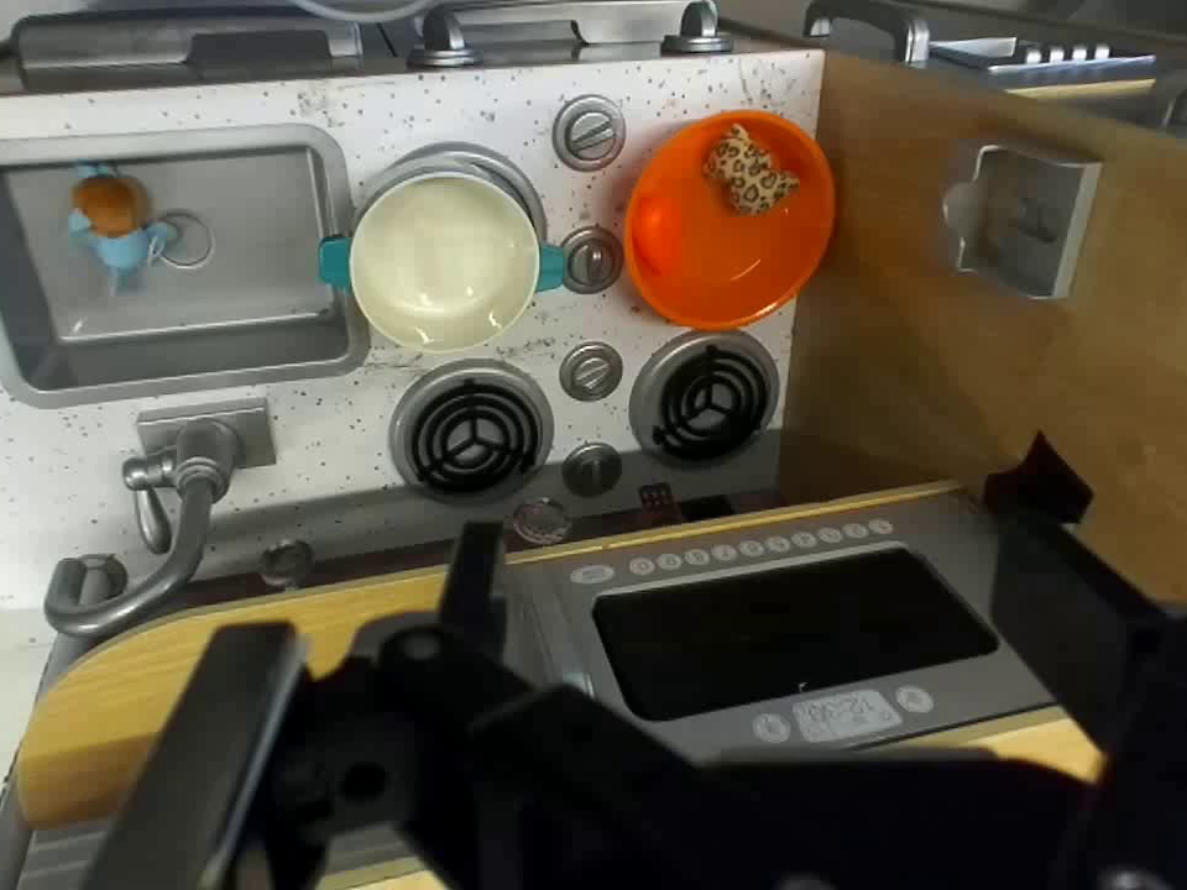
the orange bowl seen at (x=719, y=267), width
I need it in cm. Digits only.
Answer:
15.9
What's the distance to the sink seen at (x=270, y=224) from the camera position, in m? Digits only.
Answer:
0.681
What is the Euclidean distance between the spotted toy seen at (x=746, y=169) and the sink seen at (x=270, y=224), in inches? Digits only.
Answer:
14.0
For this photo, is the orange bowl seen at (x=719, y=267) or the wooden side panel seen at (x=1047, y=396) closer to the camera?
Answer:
wooden side panel
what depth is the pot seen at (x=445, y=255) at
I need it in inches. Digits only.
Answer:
25.4
